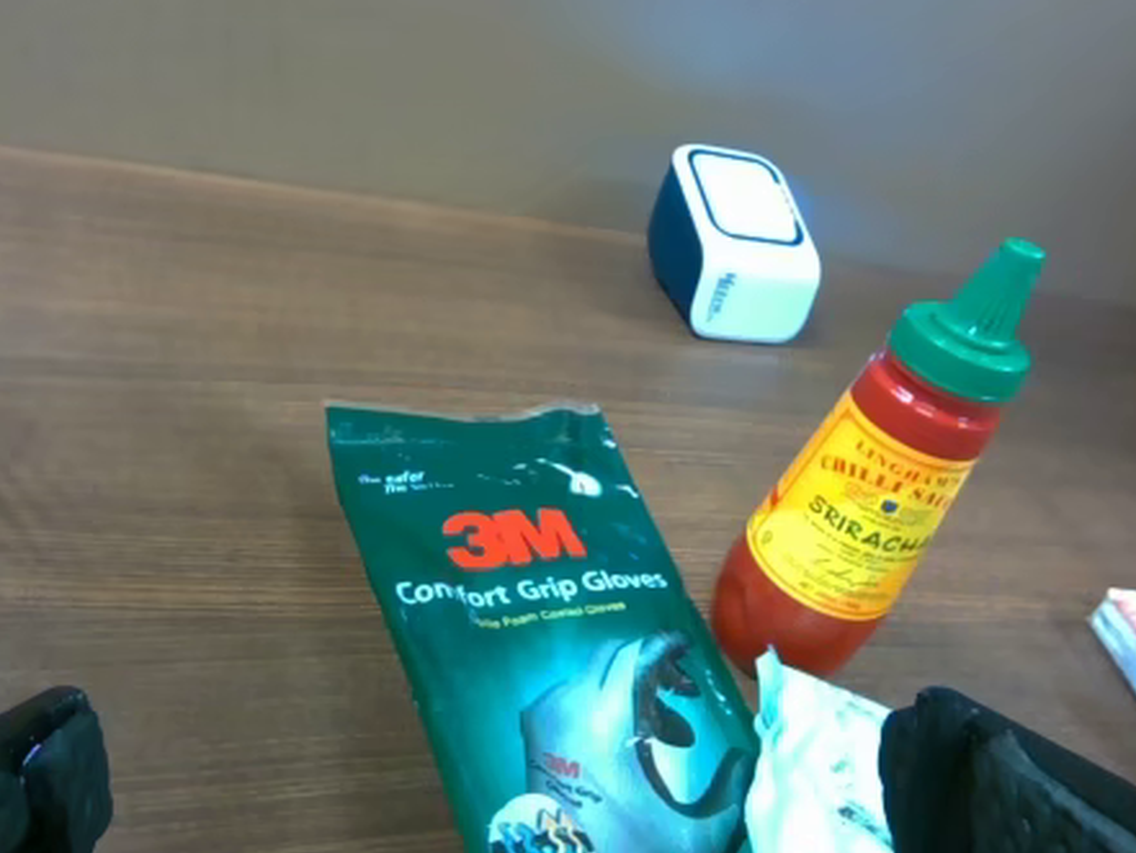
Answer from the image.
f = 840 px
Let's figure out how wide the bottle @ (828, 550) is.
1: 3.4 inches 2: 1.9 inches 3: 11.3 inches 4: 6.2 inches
2: 1.9 inches
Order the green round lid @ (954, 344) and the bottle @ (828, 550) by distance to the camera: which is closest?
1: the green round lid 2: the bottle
1: the green round lid
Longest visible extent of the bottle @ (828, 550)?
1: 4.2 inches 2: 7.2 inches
2: 7.2 inches
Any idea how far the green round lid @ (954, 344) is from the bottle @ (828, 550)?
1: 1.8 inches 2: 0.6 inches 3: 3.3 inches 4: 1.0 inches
3: 3.3 inches
